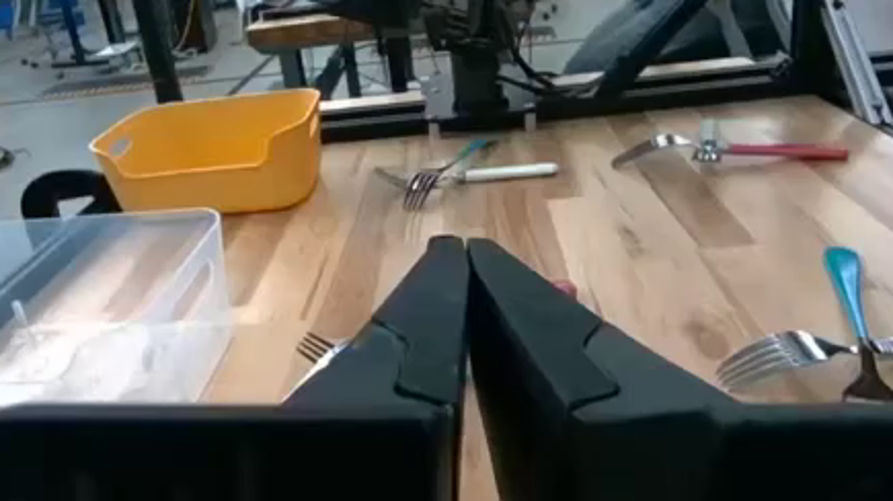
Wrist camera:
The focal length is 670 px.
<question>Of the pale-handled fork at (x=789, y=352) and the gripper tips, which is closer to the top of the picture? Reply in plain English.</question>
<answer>The gripper tips are nearer the top of the picture than the pale-handled fork at (x=789, y=352).</answer>
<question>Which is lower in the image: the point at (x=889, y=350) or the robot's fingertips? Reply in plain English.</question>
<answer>In the image, the point at (x=889, y=350) appears lower than the robot's fingertips.</answer>
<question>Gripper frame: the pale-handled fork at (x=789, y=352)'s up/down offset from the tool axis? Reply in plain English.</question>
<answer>The up/down move of the end effector in its own frame that lines it up with the pale-handled fork at (x=789, y=352) is 15.0 centimetres down.</answer>
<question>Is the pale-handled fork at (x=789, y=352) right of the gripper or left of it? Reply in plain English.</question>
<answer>Horizontally, the pale-handled fork at (x=789, y=352) is offset from the gripper to the right.</answer>
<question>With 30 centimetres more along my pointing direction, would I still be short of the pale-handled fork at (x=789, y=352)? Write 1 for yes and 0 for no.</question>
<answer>0</answer>
